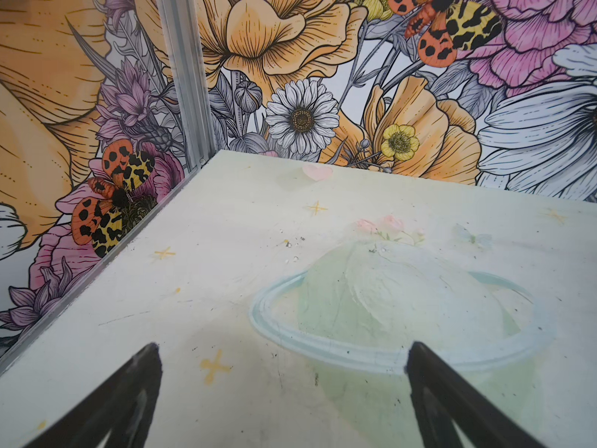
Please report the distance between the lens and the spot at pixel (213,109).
Somewhere near 45.9 centimetres.

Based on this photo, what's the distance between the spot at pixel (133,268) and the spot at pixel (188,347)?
It's about 11.1 centimetres.

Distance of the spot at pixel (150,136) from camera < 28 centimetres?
no

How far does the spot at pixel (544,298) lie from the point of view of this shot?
Estimated at 25.2 centimetres.

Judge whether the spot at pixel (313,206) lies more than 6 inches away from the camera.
yes

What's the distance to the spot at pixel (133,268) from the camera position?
25.4 centimetres.

